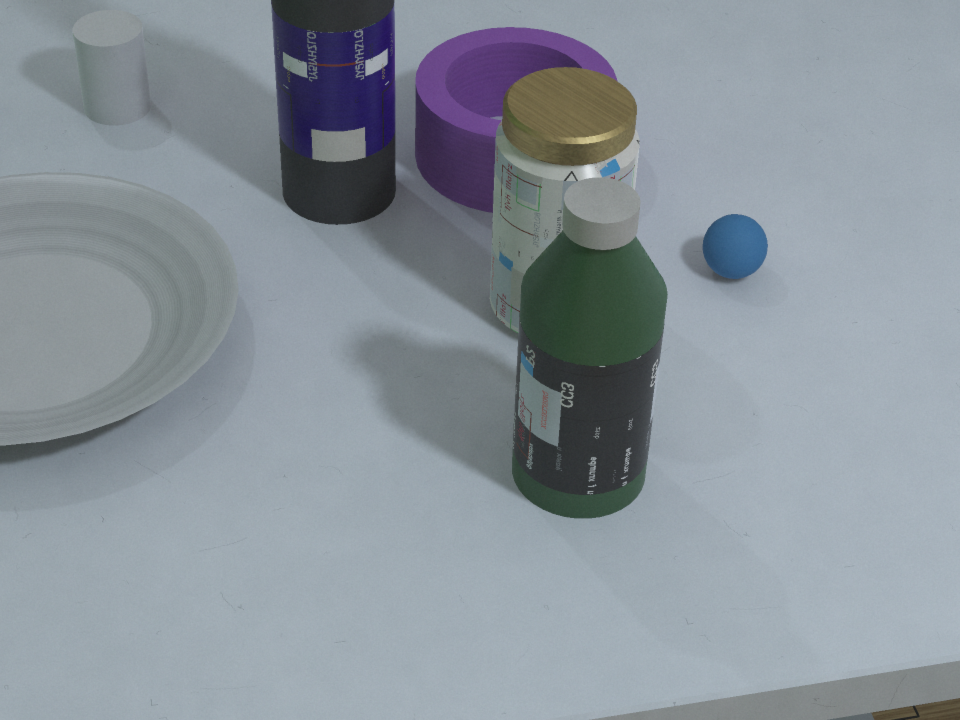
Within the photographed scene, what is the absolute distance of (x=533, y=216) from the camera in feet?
2.679

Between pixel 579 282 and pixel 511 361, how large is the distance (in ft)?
0.503

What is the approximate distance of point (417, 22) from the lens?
1.086 meters

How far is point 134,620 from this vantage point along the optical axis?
2.418 ft

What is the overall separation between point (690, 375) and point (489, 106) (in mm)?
232

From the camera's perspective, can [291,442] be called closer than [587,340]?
No

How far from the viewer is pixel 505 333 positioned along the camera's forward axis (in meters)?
0.876

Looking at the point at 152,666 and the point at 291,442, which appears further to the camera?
the point at 291,442

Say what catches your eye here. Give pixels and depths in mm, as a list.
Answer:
- ball (735, 246): 889 mm

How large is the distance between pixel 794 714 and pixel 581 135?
26.2cm

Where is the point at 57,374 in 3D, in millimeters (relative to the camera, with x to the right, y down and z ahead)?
(-196, 7, 840)

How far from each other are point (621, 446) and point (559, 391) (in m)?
0.042

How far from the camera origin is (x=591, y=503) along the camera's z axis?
0.779 meters

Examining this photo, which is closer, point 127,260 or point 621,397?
point 621,397

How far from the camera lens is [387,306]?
88.8 cm

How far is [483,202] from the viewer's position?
37.17 inches

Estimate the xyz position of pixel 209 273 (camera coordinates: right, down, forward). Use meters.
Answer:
(-0.131, -0.042, 0.874)

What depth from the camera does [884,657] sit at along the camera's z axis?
0.732 meters
